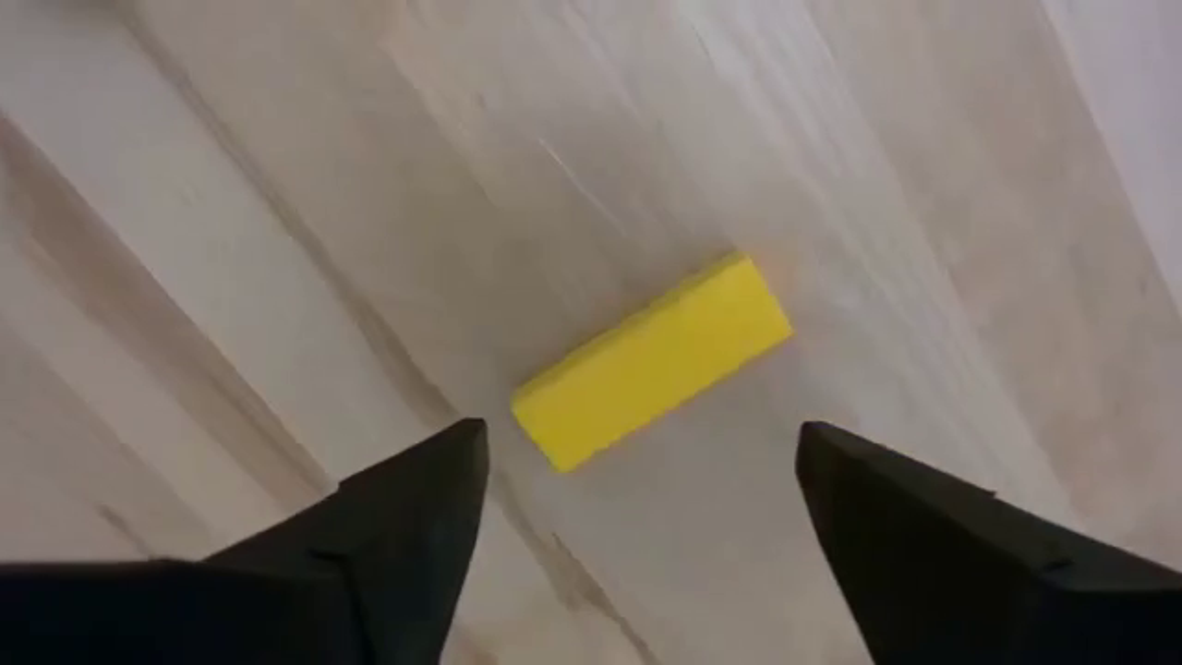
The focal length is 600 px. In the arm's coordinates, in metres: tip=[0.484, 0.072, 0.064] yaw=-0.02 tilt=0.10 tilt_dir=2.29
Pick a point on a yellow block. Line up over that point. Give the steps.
Yellow block: pixel (711, 324)
Going straight down, the gripper lands at: (647, 354)
Error right in the image ≈ 0.015 m
Error up in the image ≈ 0.009 m
Image right, in the arm's axes = (cos(yaw), sin(yaw)) = (cos(-0.02), sin(-0.02)) = (1.000, -0.020)
Image up, in the arm's axes = (-sin(yaw), cos(yaw)) = (0.020, 1.000)
Move = error right × image right + error up × image up = 0.015 × (1.000, -0.020) + 0.009 × (0.020, 1.000) = (0.015, 0.009) m
Goal = tip + move = (0.484, 0.072) + (0.015, 0.009) = (0.499, 0.081) m
Length of the move = √(0.015² + 0.009²) = 0.017 m
Already lined up (within 0.02 m)? 0.017 < 0.02, so yes
